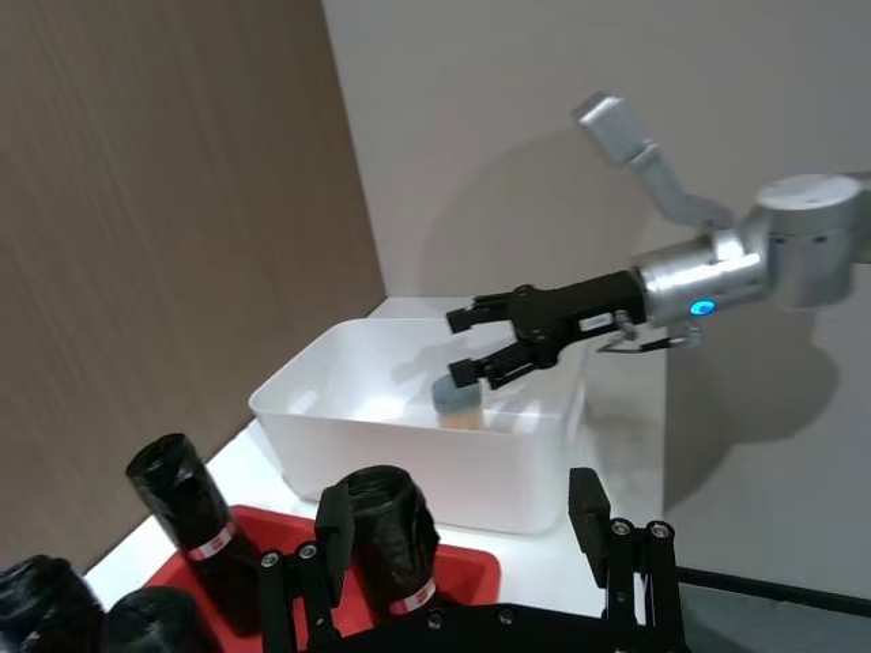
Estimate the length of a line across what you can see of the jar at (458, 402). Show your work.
Physical size ≈ 4.8 cm
Opposite edges: (433, 402), (482, 402)
Apparent size = 482 - 433 = 49 px
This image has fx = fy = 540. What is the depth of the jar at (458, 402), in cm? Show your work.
Distance from the camera = focal length × physical size / apparent size = 540 × 4.8 / 49 = 52.9 cm
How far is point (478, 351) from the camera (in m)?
0.599
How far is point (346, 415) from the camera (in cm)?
63.6
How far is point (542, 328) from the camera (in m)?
0.376
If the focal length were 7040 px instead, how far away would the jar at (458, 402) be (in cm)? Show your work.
Distance from the camera = focal length × physical size / apparent size = 7040 × 4.8 / 49 = 689.6 cm
